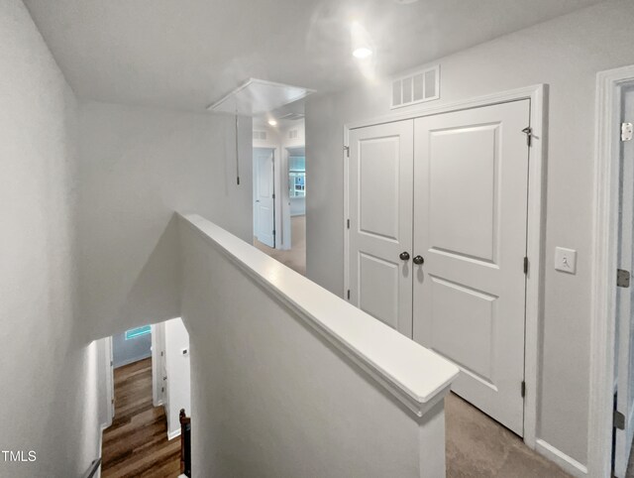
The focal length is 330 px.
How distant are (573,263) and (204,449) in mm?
3237

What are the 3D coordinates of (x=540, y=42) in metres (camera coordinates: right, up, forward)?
(1.12, 0.98, 1.67)

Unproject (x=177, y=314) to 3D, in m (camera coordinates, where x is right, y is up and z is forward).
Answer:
(-1.67, -0.91, 4.02)

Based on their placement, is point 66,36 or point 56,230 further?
point 56,230

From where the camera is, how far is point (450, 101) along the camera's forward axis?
6.89ft

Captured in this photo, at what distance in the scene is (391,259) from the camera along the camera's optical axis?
2.63m

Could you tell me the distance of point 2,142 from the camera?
1286 millimetres

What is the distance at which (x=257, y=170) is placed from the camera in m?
7.27

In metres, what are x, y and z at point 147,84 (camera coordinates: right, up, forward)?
(-1.38, 1.26, 2.73)

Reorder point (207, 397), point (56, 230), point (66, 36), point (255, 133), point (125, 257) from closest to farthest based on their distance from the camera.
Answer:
point (66, 36)
point (56, 230)
point (207, 397)
point (125, 257)
point (255, 133)

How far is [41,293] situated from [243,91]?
6.81ft

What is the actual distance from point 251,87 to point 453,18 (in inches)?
65.2

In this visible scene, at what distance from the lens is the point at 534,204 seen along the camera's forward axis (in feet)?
5.68

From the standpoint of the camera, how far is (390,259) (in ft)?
8.66

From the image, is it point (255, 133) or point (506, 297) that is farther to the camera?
point (255, 133)

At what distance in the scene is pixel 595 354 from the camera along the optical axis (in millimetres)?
1556

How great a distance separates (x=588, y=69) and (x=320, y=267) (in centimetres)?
250

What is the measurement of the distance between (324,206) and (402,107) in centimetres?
121

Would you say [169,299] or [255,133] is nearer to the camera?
[169,299]

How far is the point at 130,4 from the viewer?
149 centimetres

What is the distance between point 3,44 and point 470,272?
2.48m

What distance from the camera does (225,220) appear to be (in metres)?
4.21

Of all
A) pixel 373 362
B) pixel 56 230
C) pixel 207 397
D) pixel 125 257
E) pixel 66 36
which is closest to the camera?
pixel 373 362
